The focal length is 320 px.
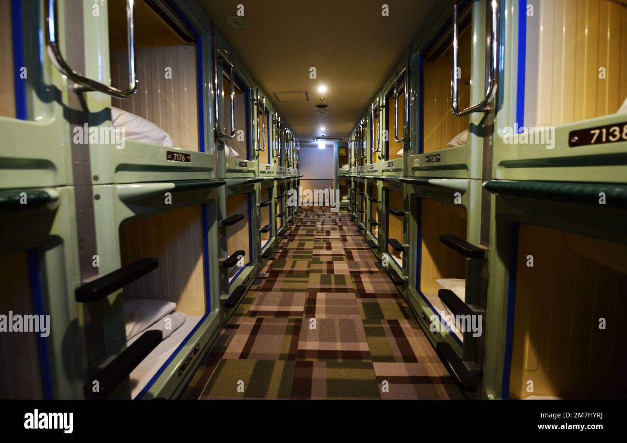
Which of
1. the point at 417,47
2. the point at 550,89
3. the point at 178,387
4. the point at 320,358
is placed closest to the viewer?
the point at 550,89

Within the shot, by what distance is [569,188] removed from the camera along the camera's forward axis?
838mm

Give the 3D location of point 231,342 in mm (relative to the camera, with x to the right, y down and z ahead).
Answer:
(-533, 788, 2088)

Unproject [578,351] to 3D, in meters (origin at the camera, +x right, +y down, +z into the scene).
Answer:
(1.14, 0.56, 1.39)

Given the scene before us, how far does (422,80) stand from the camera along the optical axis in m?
2.50

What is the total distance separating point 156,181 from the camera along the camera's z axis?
1.43m

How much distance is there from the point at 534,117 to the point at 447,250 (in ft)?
5.30

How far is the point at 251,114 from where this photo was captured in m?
3.46

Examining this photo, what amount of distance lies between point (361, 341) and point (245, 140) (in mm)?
2433

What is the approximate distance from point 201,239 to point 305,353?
1.00 meters

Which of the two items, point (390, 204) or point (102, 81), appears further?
point (390, 204)

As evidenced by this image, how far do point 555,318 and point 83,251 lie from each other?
5.93 feet

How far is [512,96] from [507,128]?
122 millimetres

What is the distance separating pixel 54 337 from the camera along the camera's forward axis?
913mm

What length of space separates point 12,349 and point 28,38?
0.89 metres

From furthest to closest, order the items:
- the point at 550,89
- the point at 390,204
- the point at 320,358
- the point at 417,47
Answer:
the point at 390,204 > the point at 417,47 > the point at 320,358 > the point at 550,89

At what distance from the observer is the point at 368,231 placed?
16.7 ft

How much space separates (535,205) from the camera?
42.3 inches

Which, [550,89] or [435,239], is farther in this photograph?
[435,239]

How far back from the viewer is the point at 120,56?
2.05m

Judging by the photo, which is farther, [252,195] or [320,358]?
[252,195]

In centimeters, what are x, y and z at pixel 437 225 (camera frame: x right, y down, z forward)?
(102, 3, 265)

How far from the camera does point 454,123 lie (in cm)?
247
